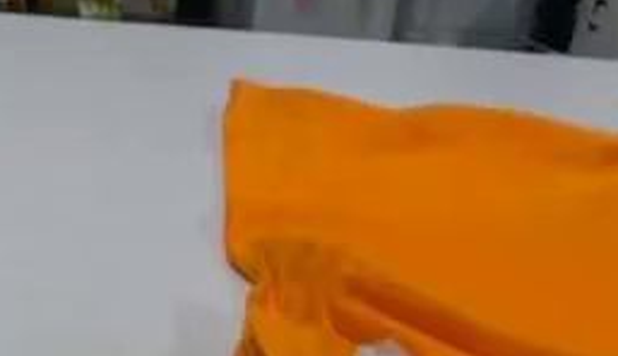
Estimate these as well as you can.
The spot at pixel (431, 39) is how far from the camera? around 81.5 in
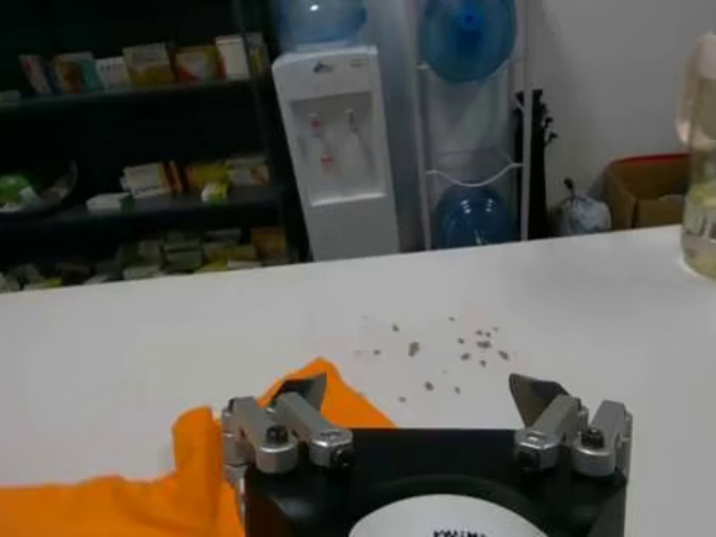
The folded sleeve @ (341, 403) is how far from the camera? around 13.3 in
